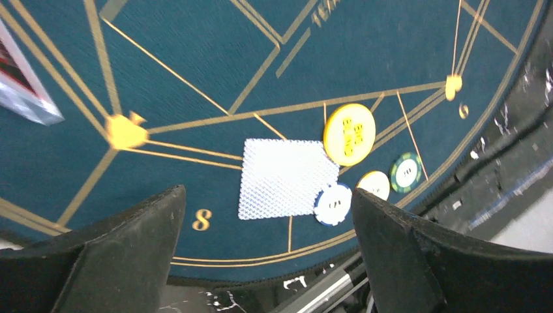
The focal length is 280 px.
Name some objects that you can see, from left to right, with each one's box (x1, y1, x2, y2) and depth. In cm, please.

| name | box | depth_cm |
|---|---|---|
| white blue poker chip | [314, 183, 352, 226] | 25.1 |
| yellow white poker chip | [323, 104, 376, 166] | 23.4 |
| green poker chip | [390, 153, 422, 193] | 27.7 |

